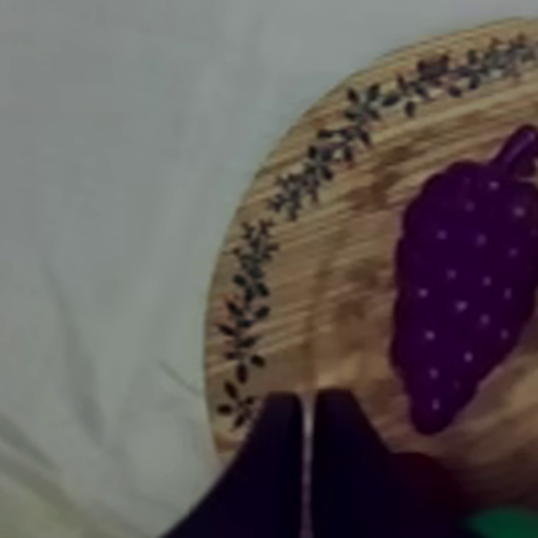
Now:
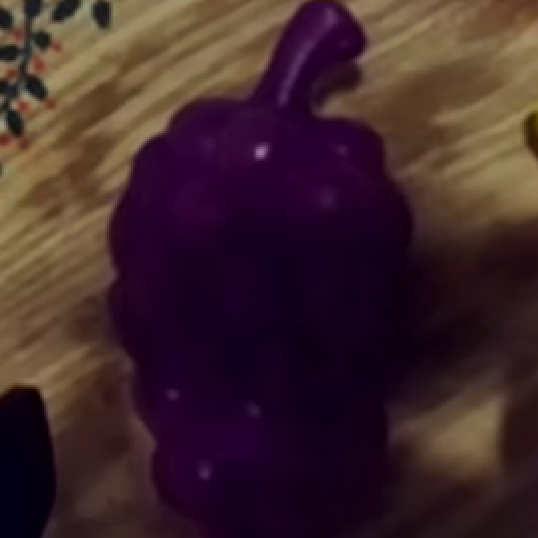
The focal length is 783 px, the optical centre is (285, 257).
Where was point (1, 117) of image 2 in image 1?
[340, 149]
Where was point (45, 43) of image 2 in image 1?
[375, 116]
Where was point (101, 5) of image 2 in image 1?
[411, 104]
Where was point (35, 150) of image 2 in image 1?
[356, 171]
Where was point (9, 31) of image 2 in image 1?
[354, 104]
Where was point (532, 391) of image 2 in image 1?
out of view
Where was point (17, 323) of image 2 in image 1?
[318, 263]
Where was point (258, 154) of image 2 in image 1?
[493, 185]
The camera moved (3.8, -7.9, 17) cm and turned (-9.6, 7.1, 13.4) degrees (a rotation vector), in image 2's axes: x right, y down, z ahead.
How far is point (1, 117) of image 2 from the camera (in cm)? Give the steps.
Same point in image 1: (340, 149)
Lens distortion: too large to triangulate
Depth by eye: about 20.4 cm
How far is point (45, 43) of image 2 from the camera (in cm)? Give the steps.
Same point in image 1: (375, 116)
Lens distortion: too large to triangulate
Depth by eye: about 19.8 cm
